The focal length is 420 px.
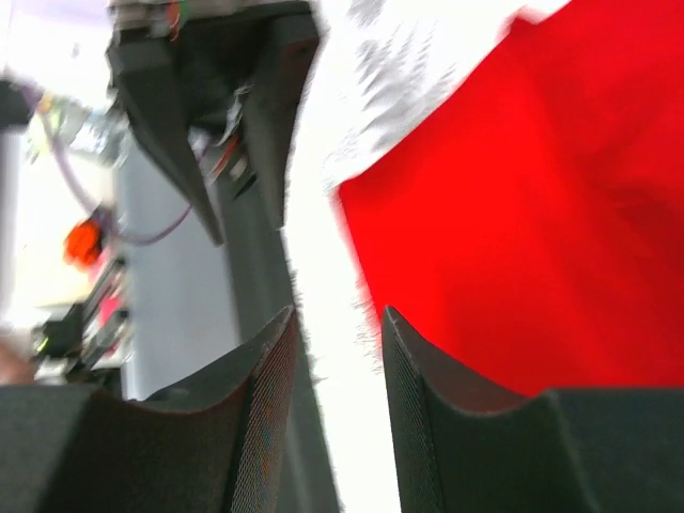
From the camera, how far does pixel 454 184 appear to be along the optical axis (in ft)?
0.914

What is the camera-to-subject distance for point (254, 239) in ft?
1.543

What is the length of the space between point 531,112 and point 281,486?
1.260ft

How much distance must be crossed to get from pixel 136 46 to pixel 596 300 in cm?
23.6

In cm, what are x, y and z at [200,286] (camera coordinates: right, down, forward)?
(-19.2, 3.5, 56.8)

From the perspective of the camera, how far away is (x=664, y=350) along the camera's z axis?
0.189 metres

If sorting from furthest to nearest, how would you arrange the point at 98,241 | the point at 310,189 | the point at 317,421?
the point at 98,241, the point at 310,189, the point at 317,421

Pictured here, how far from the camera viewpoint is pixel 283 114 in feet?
0.690

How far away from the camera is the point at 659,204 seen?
0.192m

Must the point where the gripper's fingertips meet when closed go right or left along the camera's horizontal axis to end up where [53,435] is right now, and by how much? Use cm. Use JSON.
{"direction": "left", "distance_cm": 2.1}

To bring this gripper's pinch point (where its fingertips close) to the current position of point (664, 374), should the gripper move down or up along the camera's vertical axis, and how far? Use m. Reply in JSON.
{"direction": "down", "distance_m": 0.032}

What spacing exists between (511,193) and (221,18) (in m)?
0.179

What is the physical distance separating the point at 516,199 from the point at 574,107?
56 mm

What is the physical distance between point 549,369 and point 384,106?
230 millimetres

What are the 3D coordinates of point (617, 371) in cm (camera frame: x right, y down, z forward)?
(13.4, 5.4, 20.2)

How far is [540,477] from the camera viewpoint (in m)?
0.036

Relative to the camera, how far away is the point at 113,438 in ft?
0.123

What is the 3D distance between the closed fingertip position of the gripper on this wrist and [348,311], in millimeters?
204

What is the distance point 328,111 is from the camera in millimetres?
391

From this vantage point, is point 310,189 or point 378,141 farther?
point 310,189

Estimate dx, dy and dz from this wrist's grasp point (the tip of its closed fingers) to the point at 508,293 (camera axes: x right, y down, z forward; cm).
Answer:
(9.8, 0.0, 9.6)

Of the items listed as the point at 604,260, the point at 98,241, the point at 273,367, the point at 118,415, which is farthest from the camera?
the point at 98,241

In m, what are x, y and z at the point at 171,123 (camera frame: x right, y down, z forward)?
(-0.076, -0.061, 0.185)

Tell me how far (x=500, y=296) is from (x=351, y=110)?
21.2cm

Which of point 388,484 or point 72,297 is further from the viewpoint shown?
point 72,297

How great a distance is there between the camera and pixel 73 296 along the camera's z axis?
6.597 feet
